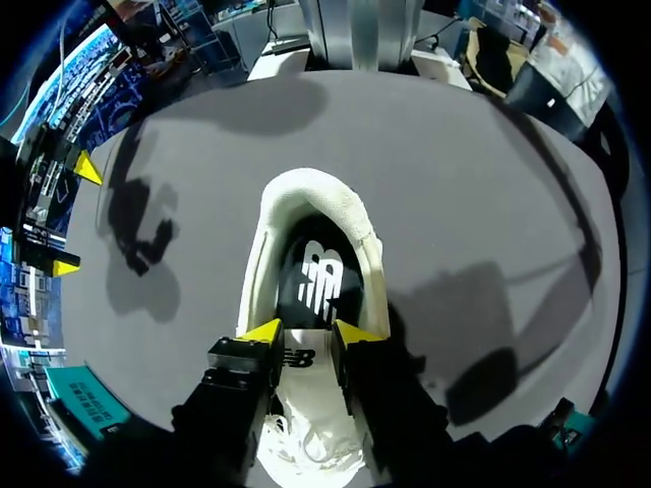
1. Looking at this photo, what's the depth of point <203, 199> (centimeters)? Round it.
Maybe 23 centimeters.
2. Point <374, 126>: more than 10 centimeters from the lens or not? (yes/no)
yes
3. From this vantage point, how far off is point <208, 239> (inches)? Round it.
I'd estimate 9 inches.
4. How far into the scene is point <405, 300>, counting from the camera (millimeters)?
The depth is 179 millimeters.
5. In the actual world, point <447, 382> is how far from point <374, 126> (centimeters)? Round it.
29 centimeters or so.
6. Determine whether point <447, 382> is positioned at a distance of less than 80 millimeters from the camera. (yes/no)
no
